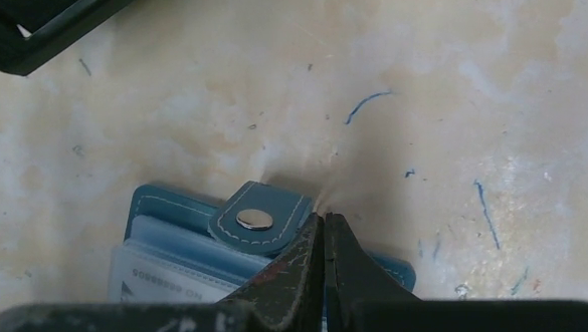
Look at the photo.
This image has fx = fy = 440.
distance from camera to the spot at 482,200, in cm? 14.0 centimeters, roughly.
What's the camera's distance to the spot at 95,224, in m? Maybe 0.173 meters.
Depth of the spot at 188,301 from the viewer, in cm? It's 15.2 centimeters away.
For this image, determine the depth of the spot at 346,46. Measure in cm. It's roughly 14.5 centimeters from the lens.
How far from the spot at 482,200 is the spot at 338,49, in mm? About 70 millimeters apart.
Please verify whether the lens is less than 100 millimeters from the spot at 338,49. No.
